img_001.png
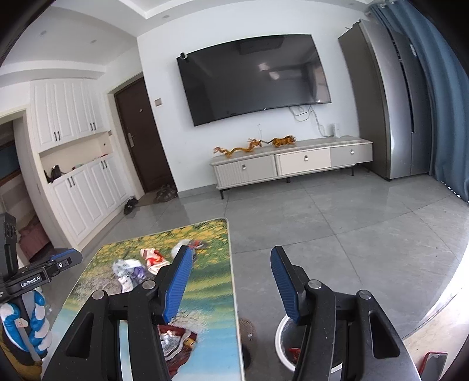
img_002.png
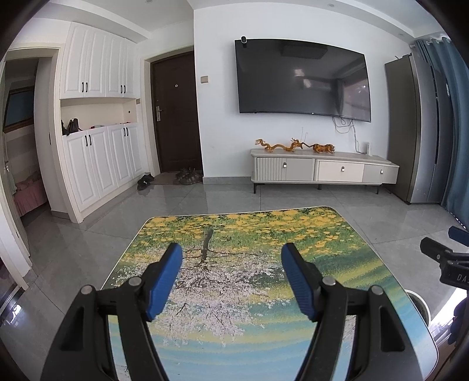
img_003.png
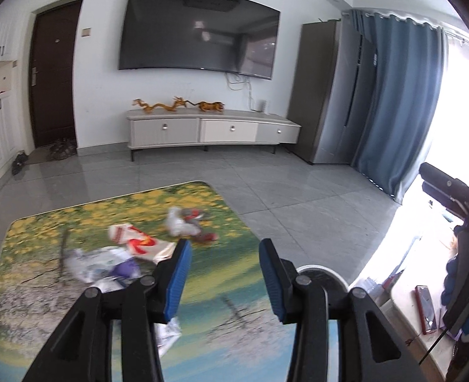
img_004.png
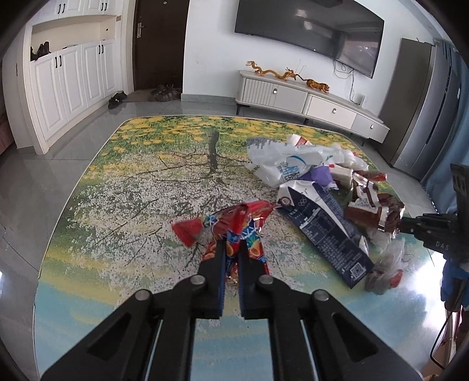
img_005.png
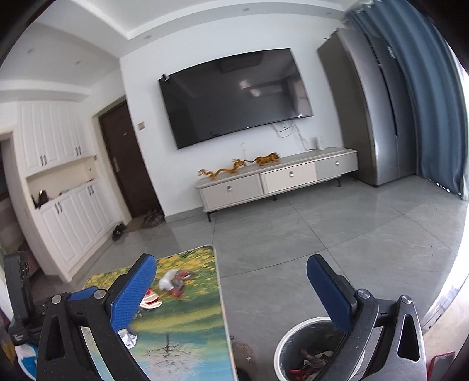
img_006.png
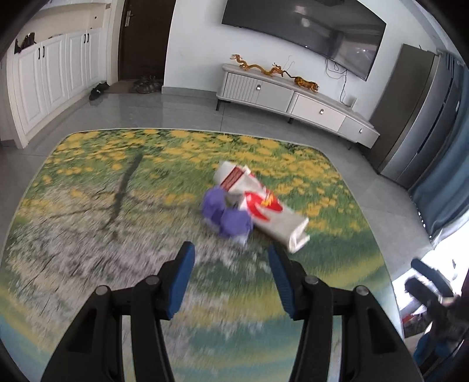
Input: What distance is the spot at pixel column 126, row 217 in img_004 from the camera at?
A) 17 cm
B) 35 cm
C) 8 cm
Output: A)
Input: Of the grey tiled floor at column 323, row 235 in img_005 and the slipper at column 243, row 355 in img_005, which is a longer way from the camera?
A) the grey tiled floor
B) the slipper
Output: A)
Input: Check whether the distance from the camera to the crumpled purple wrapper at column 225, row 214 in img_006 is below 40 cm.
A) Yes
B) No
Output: A)
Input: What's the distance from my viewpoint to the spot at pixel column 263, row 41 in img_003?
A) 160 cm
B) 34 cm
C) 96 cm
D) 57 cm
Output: A)
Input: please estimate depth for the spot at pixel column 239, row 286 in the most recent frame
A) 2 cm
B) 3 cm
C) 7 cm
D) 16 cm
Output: D)
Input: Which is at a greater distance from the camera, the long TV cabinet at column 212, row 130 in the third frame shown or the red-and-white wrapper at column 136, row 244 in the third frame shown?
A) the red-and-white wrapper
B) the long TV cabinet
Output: B)
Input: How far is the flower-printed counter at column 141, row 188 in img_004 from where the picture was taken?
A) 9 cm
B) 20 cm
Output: B)
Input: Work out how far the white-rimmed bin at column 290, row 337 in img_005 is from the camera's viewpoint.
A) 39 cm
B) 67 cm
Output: A)
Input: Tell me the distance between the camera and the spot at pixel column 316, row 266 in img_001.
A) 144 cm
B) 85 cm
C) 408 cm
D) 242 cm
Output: B)
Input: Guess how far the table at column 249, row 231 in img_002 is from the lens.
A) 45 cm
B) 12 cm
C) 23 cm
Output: A)
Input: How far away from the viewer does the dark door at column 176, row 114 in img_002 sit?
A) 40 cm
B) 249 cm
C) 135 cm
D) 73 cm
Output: B)
